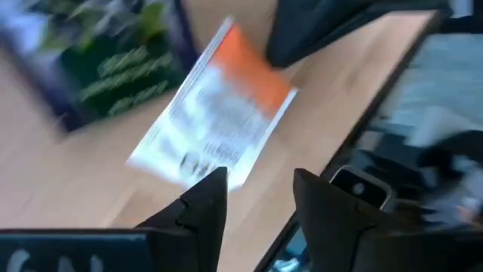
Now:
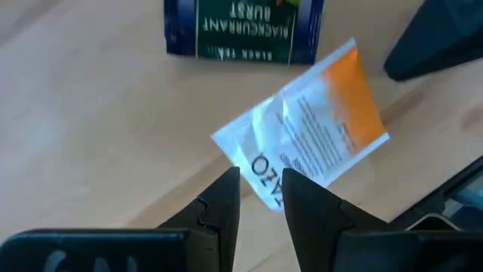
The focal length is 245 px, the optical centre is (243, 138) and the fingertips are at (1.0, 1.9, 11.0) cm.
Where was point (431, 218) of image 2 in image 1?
[344, 171]
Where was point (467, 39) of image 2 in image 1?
[319, 26]
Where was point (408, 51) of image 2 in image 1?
[283, 44]
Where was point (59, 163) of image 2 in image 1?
out of view
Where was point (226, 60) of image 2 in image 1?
[119, 114]
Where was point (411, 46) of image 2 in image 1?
[284, 40]
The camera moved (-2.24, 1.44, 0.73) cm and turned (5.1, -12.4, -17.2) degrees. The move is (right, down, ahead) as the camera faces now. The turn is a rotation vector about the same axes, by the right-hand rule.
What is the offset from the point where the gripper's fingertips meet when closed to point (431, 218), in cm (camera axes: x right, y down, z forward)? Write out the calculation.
Match in image 1: (344, 171)
Lens distortion: small
Corrected for the turn = (344, 171) rotated by (-5.1, 12.4, 17.2) degrees = (395, 240)
Disparity in x = 395 - 431 = -36 px
Pixels from centre = 395 - 243 = 152 px
Depth = (focal length * move right - pixels from centre * move ahead) / disparity = (245 * (-2.24) - 152 * 0.73) / (-36) = (-548.8 - 110.96) / (-36) = -659.76 / (-36) = 18.3 cm
Right of the camera: about 14.2 cm
Down from the camera: about 6.1 cm
From the fingertips = (right, down, depth) - fingertips = (14.2, 6.1, 18.3) - (1.0, 1.9, 11.0) = (13.2, 4.2, 7.3) cm
Between the fingers? no
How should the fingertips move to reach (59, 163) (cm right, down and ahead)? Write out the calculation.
Match in image 1: out of view, so can't triangulate
Depth by eye: about 9.5 cm
Right of the camera = (x - centre x) * depth / focal length = (59 - 243) * 9.5 / 245 = -7.1 cm
Down from the camera = (y - centre y) * depth / focal length = (163 - 138) * 9.5 / 245 = 1.0 cm
From the fingertips = (right, down, depth) - fingertips = (-7.1, 1.0, 9.5) - (1.0, 1.9, 11.0) = (-8.1, -0.9, -1.5) cm
Between the fingers? no
